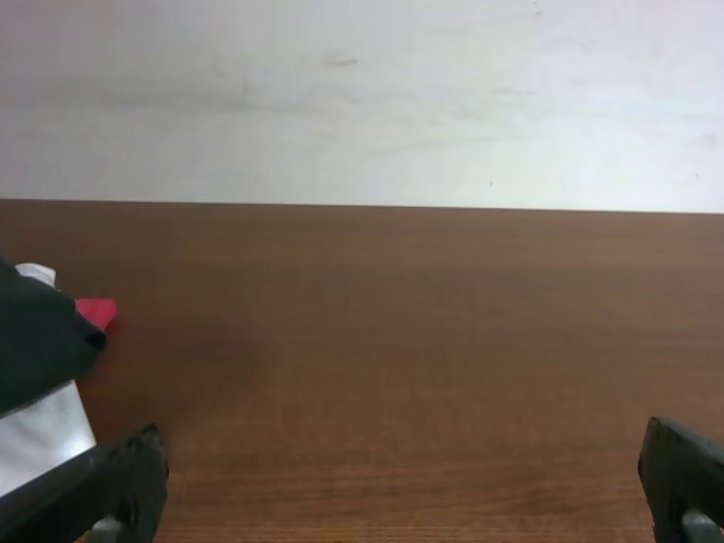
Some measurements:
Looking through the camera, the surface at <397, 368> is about 37 centimetres away.
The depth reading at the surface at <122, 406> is 34 centimetres.
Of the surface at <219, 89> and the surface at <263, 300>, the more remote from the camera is the surface at <219, 89>.
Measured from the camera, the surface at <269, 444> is 31 centimetres away.
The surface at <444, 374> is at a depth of 36 centimetres.
